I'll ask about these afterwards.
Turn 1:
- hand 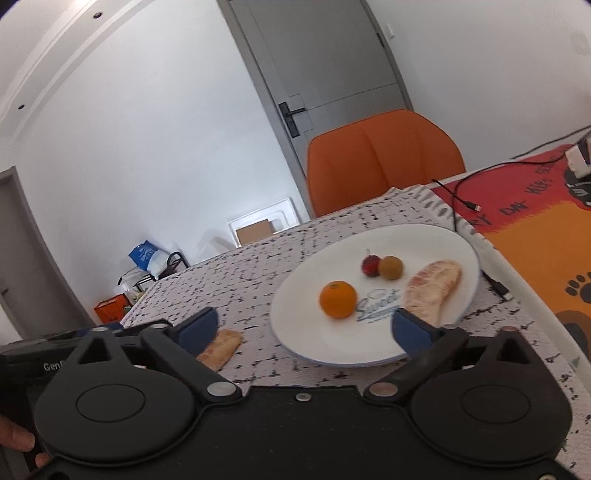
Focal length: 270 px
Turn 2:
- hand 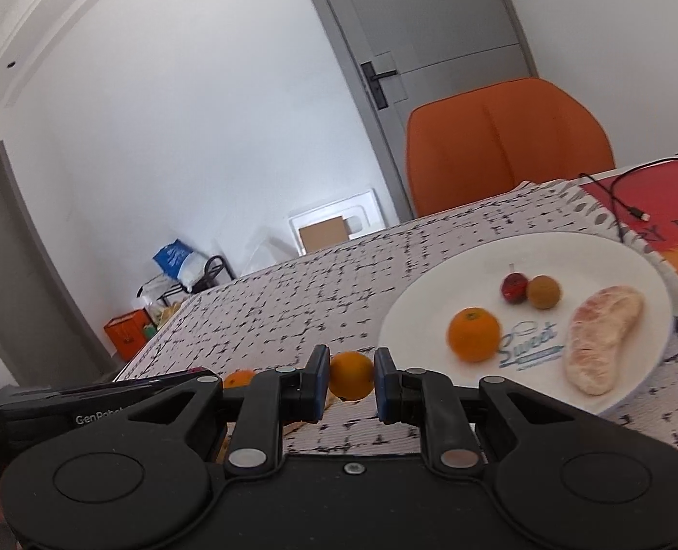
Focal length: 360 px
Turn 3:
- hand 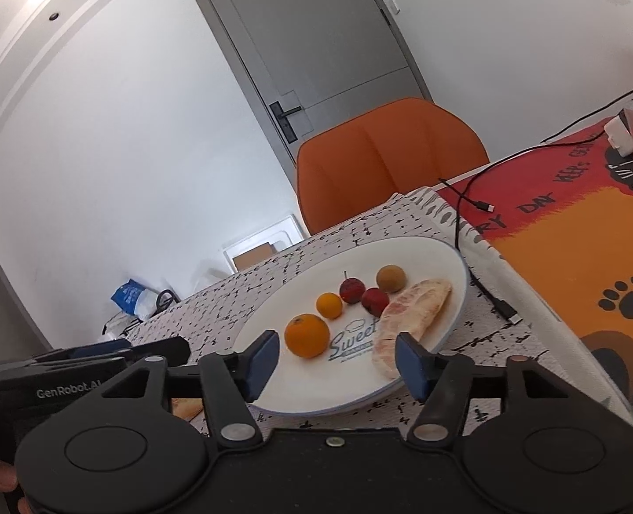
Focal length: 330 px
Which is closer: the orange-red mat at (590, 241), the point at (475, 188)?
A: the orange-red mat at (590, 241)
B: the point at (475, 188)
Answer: A
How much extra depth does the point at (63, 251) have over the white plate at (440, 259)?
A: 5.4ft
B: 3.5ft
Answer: A
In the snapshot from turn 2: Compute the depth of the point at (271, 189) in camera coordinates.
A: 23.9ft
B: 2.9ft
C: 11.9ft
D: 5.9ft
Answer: D
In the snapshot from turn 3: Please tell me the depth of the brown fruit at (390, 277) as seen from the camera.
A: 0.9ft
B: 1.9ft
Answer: A
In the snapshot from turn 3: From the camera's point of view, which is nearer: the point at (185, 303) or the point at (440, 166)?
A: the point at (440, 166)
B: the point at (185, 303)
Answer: B
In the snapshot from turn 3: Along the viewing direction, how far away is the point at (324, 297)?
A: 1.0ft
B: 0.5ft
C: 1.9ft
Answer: A
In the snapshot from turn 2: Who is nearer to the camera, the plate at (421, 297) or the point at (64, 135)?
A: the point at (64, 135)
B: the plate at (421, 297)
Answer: B
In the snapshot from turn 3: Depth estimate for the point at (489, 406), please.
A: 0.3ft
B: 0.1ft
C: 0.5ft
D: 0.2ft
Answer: C
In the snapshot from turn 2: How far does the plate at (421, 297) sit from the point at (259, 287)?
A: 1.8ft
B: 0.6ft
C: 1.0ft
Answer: C
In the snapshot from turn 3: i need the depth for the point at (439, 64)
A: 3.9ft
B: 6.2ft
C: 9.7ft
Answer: A
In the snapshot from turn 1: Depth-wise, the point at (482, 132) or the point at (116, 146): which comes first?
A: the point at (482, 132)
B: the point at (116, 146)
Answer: A
